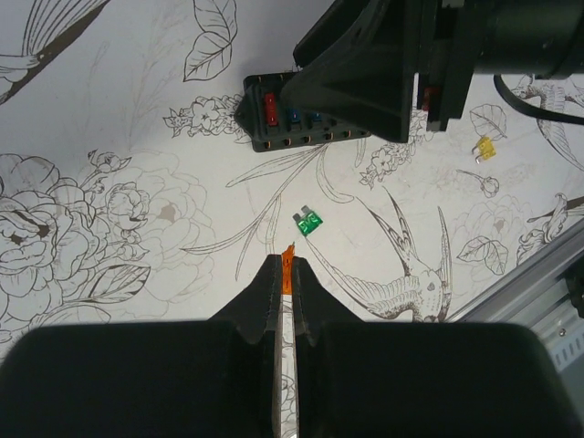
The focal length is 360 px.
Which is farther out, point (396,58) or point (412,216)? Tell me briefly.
Probably point (412,216).
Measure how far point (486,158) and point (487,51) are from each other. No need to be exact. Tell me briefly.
It comes to 8 inches.
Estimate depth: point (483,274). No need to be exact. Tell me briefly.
Approximately 14 inches.
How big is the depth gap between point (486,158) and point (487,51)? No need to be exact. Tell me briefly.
Point (486,158) sits 7 inches further back.
